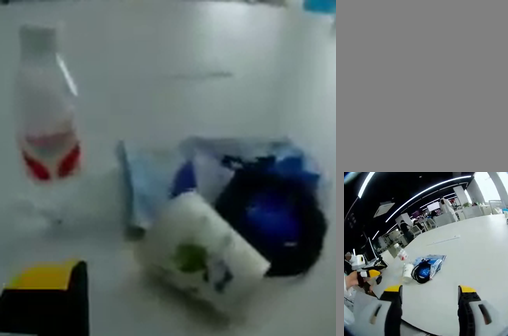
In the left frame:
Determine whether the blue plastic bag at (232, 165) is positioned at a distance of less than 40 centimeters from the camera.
yes

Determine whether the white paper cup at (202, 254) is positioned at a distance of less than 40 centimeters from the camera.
yes

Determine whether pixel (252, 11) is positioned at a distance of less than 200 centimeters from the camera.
yes

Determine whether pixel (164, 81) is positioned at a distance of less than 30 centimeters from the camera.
no

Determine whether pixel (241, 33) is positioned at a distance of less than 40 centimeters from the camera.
no

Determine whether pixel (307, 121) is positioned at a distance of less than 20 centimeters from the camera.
no

